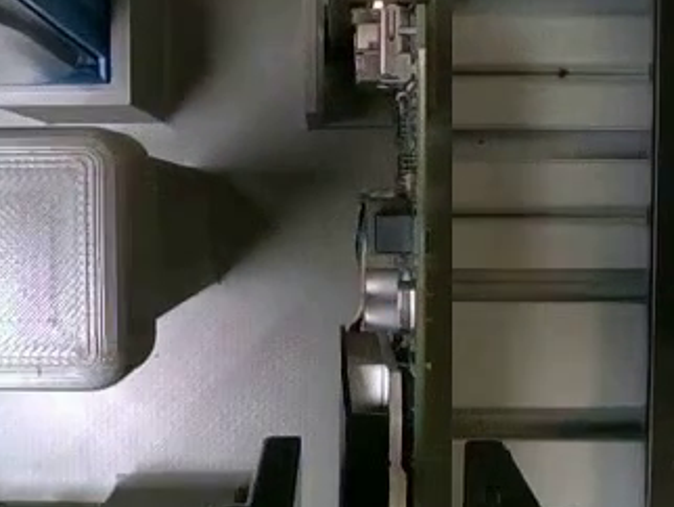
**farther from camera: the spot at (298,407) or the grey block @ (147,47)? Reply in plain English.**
Of the spot at (298,407) and the grey block @ (147,47), the more distant from the viewpoint is the spot at (298,407).

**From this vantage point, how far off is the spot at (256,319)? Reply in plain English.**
The spot at (256,319) lies at roughly 230 millimeters from the camera.

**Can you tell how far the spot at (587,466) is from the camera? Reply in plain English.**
The camera is separated from the spot at (587,466) by 234 millimeters.

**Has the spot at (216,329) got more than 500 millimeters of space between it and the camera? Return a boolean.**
false

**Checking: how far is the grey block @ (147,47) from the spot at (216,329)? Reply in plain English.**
Going straight from the grey block @ (147,47) to the spot at (216,329) covers 79 millimeters.

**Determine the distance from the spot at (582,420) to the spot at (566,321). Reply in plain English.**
A straight line from the spot at (582,420) to the spot at (566,321) would be 28 millimeters long.

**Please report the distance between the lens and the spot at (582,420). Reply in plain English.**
The z-distance from the camera to the spot at (582,420) is 233 millimeters.

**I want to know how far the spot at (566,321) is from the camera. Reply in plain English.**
The spot at (566,321) has a depth from the camera of 232 millimeters.

